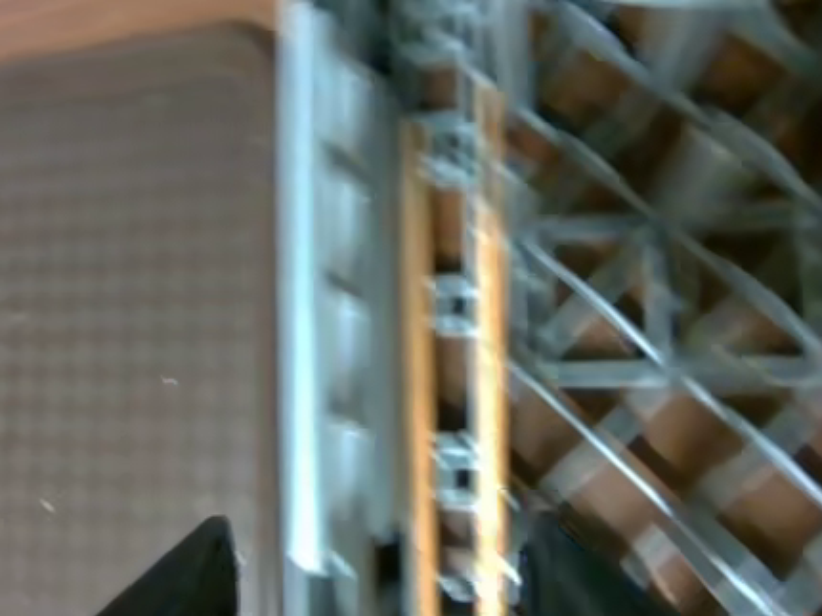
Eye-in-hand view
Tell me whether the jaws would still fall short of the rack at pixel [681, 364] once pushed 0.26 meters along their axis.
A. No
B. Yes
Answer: A
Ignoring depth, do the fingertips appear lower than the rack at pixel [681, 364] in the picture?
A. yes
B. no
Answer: A
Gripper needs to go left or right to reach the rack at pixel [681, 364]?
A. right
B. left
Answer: A
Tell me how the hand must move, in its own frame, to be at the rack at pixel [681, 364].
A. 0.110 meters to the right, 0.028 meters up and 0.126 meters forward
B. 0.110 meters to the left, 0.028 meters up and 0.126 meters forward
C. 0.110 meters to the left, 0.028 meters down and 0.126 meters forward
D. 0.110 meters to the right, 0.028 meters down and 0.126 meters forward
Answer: D
